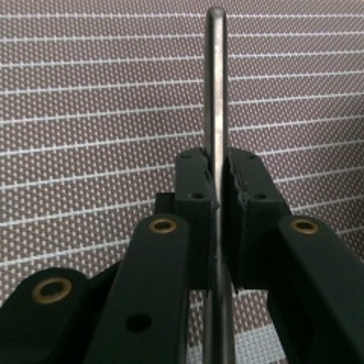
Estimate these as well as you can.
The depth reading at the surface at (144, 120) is 13.2 centimeters.
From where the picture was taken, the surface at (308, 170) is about 13.7 centimeters away.
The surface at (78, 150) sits 12.3 centimeters from the camera.
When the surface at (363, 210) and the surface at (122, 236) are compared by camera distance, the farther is the surface at (363, 210).
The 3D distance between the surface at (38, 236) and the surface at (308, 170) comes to 10.7 centimeters.
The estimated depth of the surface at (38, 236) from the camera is 11.0 centimeters.
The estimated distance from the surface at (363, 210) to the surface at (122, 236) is 9.9 centimeters.
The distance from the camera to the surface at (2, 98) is 12.5 centimeters.
